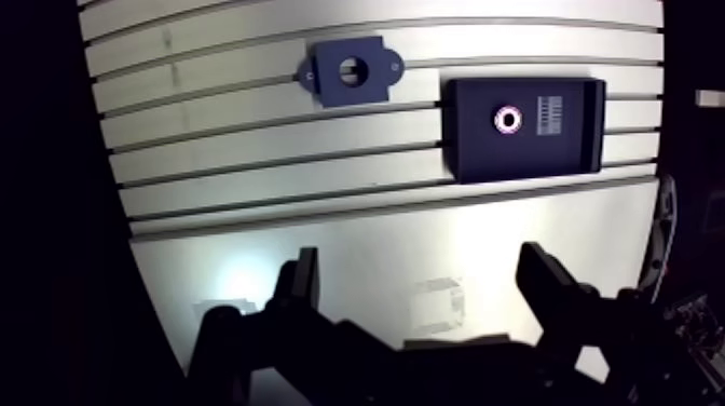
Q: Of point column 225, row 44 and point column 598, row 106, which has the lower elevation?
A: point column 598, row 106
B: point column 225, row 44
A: B: point column 225, row 44
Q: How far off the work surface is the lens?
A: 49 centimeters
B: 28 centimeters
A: A: 49 centimeters
